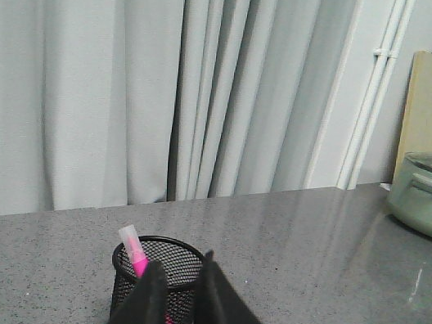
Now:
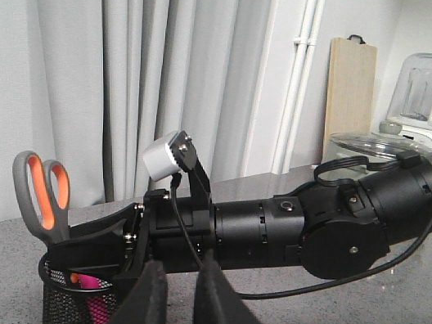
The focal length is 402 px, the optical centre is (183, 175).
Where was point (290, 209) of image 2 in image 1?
moved
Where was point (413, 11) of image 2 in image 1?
out of view
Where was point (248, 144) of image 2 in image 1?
[314, 155]
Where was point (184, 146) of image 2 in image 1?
moved
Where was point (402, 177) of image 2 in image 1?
moved
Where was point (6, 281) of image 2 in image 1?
[75, 267]
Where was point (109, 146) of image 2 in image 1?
[175, 147]
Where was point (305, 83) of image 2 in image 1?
[382, 96]
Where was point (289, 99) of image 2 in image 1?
[363, 112]
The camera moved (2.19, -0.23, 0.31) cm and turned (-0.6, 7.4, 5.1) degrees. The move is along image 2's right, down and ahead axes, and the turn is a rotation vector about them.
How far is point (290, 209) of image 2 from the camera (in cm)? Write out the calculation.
Same point in image 1: it moved, so can't triangulate
Estimated depth ≈ 31.7 cm
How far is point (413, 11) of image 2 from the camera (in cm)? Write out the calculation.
Same point in image 1: out of view, so can't triangulate
Estimated depth ≈ 135.0 cm
